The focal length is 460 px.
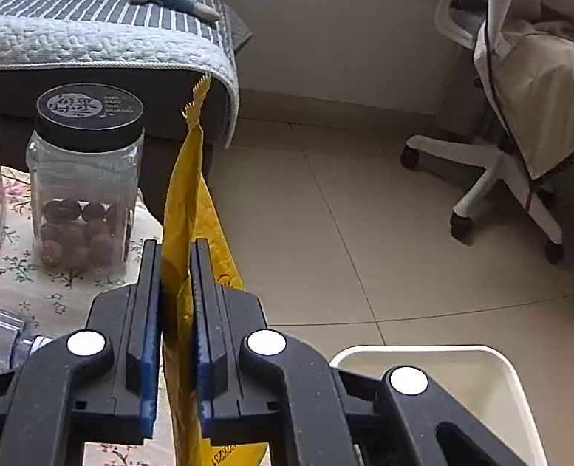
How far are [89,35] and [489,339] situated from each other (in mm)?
905

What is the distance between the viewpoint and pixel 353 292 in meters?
0.869

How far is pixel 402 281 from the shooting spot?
0.924 metres

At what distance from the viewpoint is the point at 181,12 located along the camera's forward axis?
0.713 m

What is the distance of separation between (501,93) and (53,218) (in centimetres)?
81.6

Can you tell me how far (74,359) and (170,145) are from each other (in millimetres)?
621

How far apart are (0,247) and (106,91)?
18.9 cm

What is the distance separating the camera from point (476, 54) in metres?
0.795

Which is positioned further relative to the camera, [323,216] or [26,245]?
[323,216]

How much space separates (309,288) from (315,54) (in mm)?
730

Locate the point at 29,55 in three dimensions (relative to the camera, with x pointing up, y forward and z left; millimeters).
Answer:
(241, 522, 351)

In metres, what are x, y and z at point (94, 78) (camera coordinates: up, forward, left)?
(0.208, 0.554, 0.258)

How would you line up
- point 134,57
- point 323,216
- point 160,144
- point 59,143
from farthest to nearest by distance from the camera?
point 323,216, point 160,144, point 134,57, point 59,143

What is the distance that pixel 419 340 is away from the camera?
814mm

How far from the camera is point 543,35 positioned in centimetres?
80.9

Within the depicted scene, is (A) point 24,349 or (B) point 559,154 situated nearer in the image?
(A) point 24,349

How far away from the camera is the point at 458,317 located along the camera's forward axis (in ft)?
2.888

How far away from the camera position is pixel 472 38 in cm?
98.6

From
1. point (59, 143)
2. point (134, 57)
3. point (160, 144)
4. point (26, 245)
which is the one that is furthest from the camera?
point (160, 144)

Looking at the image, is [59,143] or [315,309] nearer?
[59,143]

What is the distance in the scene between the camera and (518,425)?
1.291ft

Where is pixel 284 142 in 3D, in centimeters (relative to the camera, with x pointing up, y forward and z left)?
(25.1, 125.6, 0.4)

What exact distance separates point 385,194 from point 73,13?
857 millimetres
